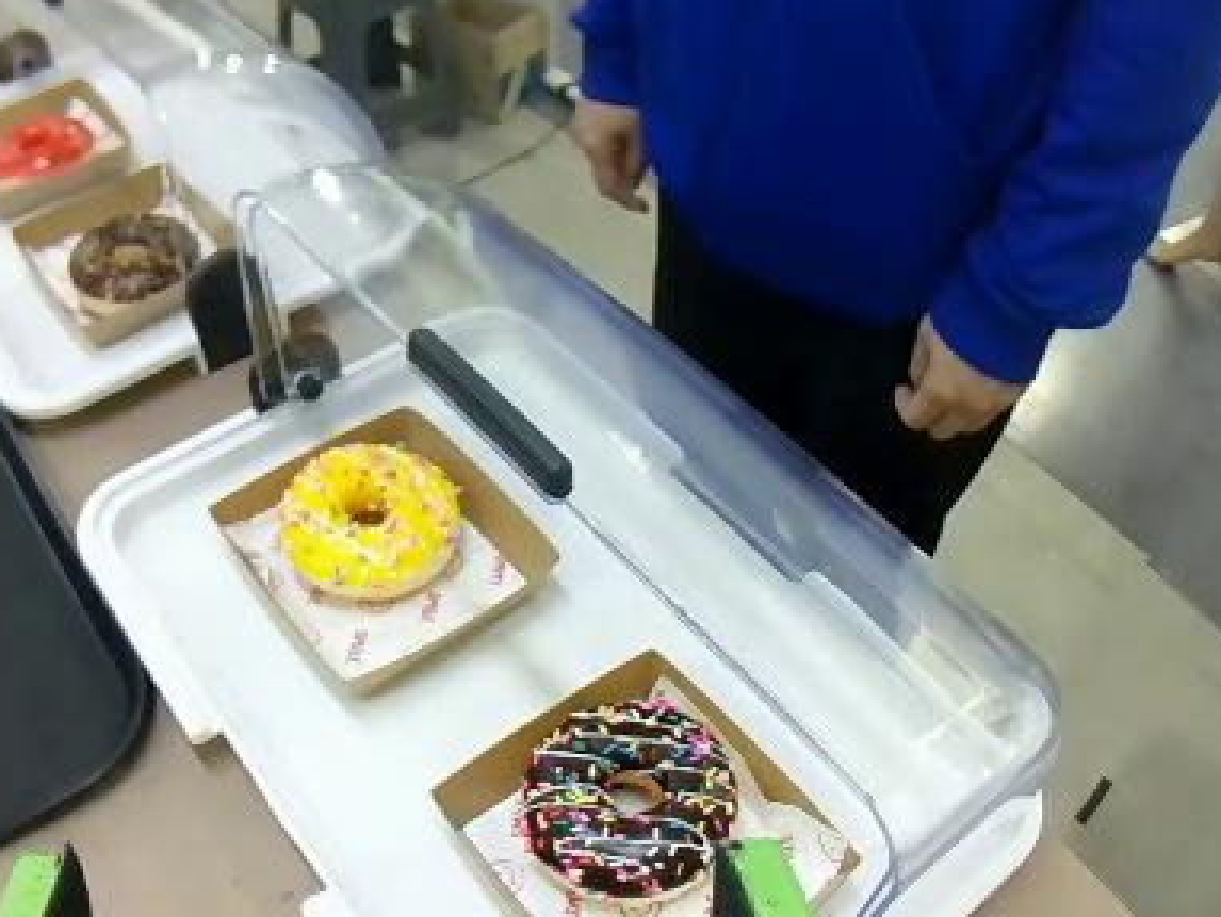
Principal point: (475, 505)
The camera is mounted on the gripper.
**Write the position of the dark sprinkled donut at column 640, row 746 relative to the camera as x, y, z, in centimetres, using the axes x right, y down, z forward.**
[7.2, 10.4, 49.0]

